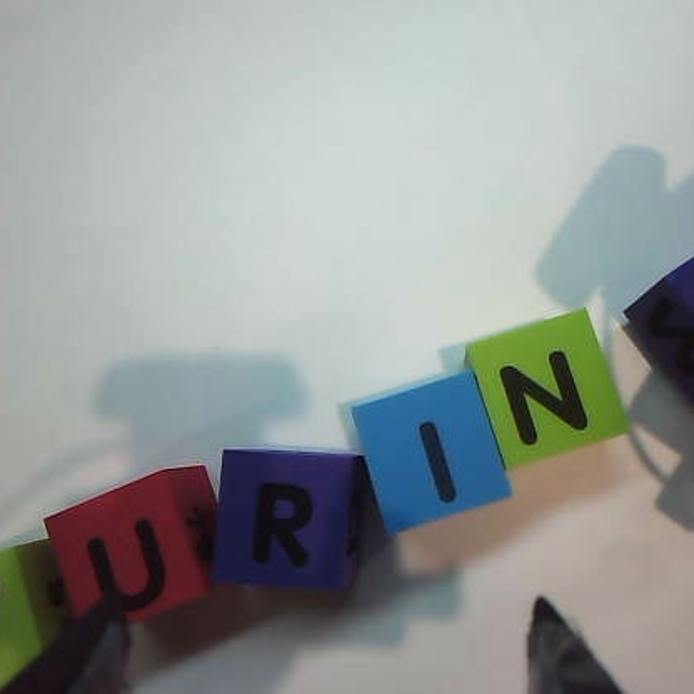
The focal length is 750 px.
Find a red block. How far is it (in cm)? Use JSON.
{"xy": [137, 538], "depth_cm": 26.7}
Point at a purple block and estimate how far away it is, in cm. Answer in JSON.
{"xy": [289, 511], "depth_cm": 28.9}
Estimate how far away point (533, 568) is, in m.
0.326
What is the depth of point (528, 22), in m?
0.367
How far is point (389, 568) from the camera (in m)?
0.331
